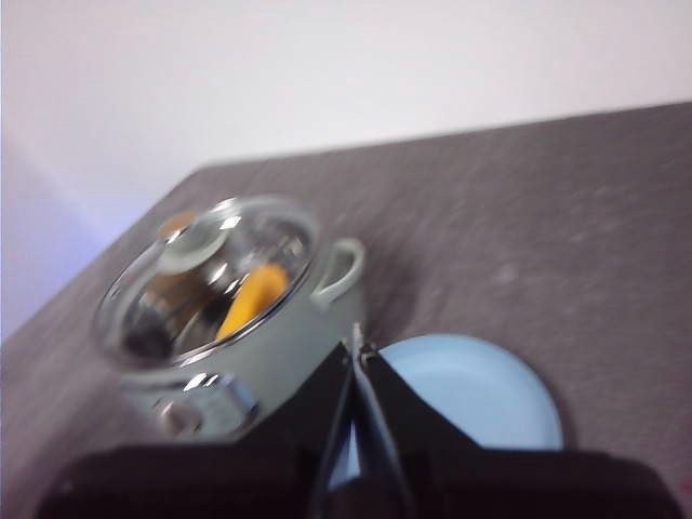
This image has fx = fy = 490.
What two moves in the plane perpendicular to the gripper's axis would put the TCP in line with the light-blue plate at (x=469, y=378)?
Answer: Right by 101 millimetres, down by 181 millimetres.
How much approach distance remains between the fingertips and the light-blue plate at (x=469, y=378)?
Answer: ~244 millimetres.
